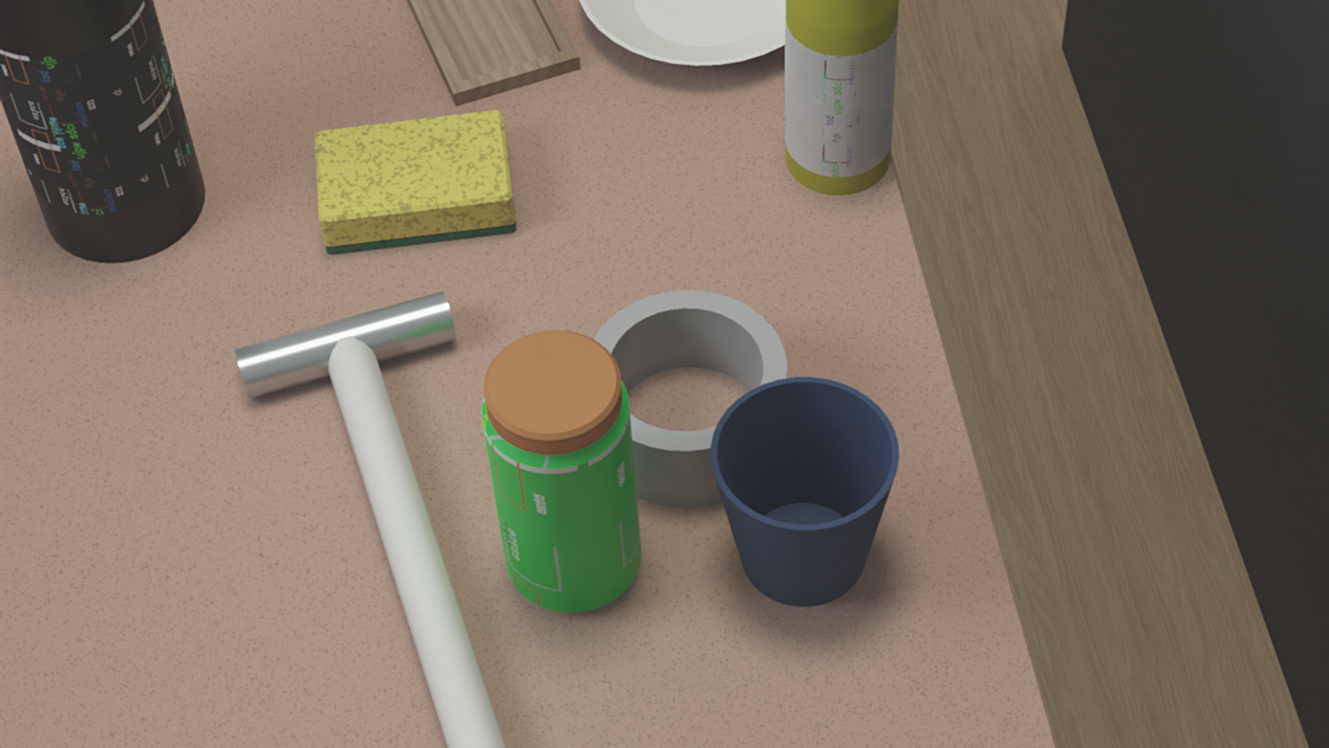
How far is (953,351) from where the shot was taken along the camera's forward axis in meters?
2.128

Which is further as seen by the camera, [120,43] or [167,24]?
[167,24]

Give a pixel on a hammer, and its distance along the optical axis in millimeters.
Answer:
[392,486], 1168 millimeters

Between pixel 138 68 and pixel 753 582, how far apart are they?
0.400 meters

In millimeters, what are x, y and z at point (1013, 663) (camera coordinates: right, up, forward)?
(163, -135, 1124)

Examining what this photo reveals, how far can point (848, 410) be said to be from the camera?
112.6 centimetres

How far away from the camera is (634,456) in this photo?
3.811 ft

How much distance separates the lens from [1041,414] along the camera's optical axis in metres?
2.082

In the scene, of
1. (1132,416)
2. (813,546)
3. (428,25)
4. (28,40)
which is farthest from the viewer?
(1132,416)

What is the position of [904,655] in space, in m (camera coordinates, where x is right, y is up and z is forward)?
(0.112, -0.132, 1.129)

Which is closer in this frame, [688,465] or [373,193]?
[688,465]

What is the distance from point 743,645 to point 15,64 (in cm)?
45.4

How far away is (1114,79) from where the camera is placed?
2171 millimetres

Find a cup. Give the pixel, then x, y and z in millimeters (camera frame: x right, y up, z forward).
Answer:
[804,478], at (68, -51, 1167)

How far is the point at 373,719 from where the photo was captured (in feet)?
3.671

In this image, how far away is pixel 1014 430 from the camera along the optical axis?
2.073 metres

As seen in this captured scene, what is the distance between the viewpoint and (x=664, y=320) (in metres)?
1.205

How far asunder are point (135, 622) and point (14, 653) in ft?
0.190

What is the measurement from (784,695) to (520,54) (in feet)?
1.449
